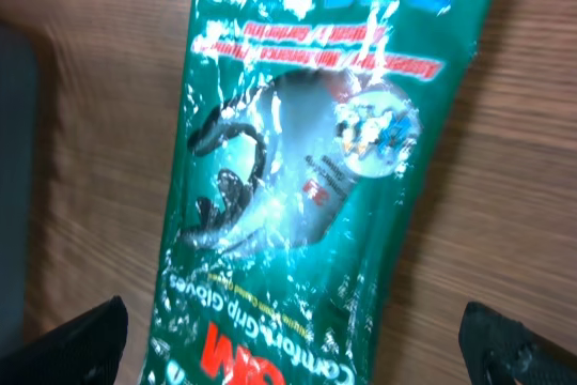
Determine whether the packet at pixel column 322, row 78 is within 6 inches of the end-effector fingertips.
Answer: yes
